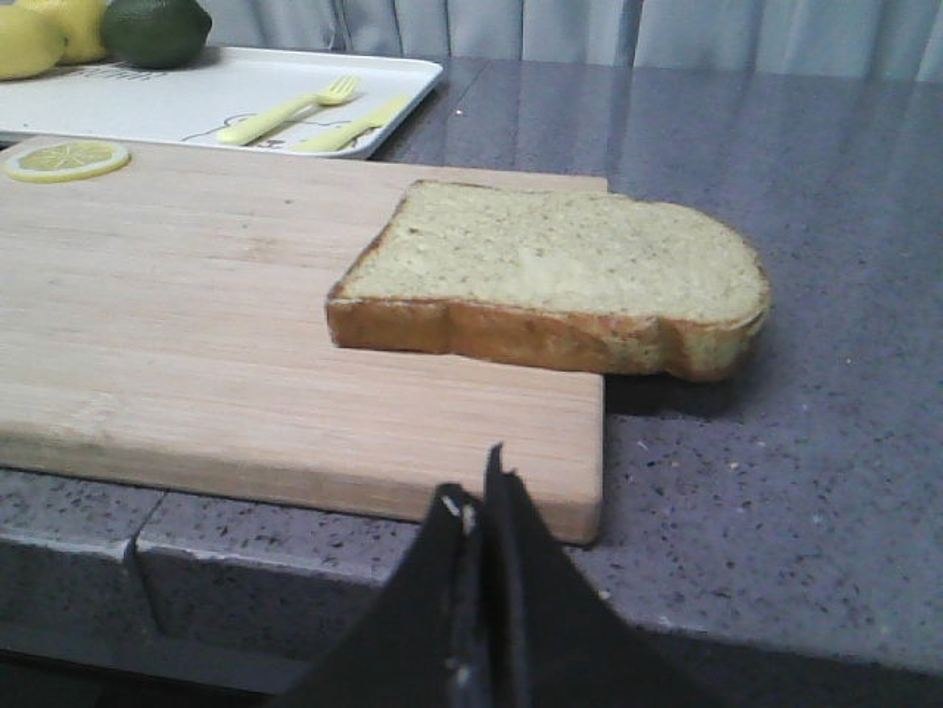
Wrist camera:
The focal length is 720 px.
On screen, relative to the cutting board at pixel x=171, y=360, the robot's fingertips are lower.
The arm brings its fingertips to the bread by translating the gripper 3.1 centimeters to the right, 0.2 centimeters up and 14.0 centimeters forward.
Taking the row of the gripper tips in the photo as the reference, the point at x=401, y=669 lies below it.
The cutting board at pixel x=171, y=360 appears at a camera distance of 23.3 centimeters.
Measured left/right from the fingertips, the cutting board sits 9.8 centimeters to the left.
